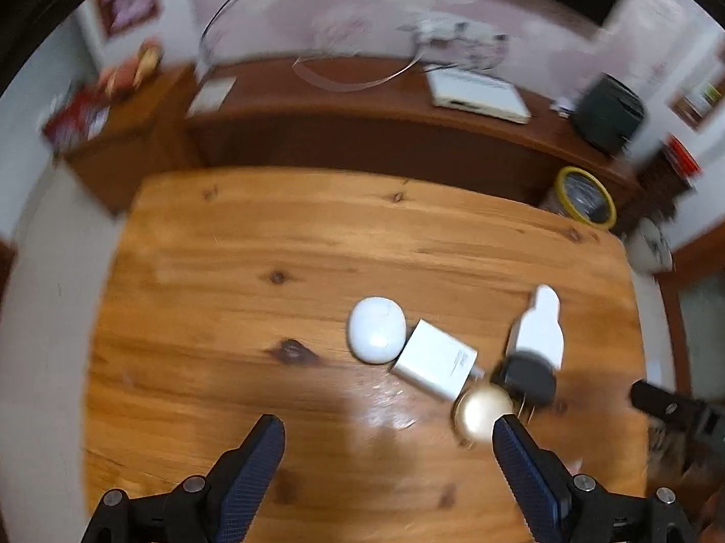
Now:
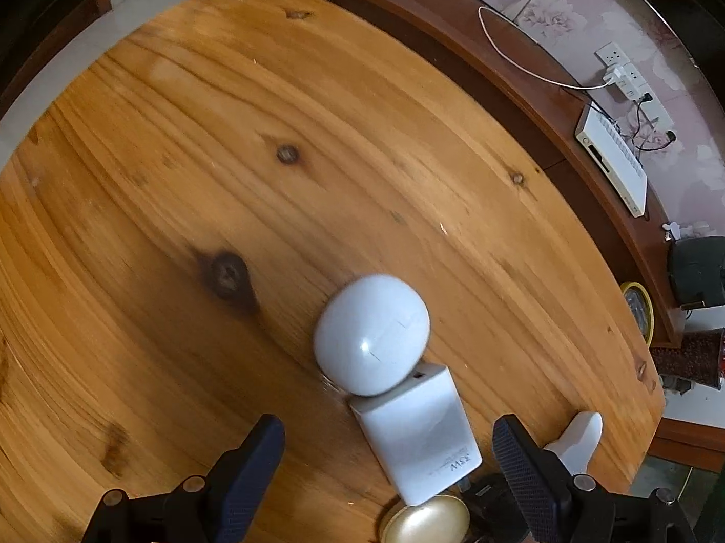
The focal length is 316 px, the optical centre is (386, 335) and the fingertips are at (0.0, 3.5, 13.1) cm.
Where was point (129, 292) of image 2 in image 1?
[243, 392]
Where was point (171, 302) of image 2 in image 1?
[270, 382]
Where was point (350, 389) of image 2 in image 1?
[383, 362]
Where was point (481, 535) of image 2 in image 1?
[522, 398]
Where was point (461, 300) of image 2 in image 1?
[409, 285]
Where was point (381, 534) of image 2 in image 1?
[461, 436]
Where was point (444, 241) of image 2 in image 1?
[381, 263]
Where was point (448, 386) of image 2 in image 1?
[425, 327]
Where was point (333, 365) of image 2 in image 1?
[368, 356]
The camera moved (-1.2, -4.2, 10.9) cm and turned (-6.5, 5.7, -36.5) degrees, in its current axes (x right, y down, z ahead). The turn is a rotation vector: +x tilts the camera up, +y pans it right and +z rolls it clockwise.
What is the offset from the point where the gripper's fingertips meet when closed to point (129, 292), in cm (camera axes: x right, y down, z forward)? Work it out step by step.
Same point in image 1: (243, 392)
Lens distortion: too large to triangulate
Depth ≈ 11.2 cm
Right of the camera ≈ -12.2 cm
Down from the camera ≈ -2.1 cm
From the fingertips = (right, down, depth) − fingertips = (-12.2, -2.1, 11.2) − (0.0, 3.5, 13.1) = (-12.2, -5.6, -1.9) cm
Would the fingertips close on that exact spot? no
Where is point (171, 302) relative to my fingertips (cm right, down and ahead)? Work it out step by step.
Same point in image 1: (270, 382)
Lens distortion: too large to triangulate
Depth ≈ 12.0 cm
Right of the camera ≈ -9.9 cm
Down from the camera ≈ -1.5 cm
From the fingertips = (right, down, depth) − fingertips = (-9.9, -1.5, 12.0) − (0.0, 3.5, 13.1) = (-9.9, -5.0, -1.1) cm
Would the fingertips close on that exact spot? no
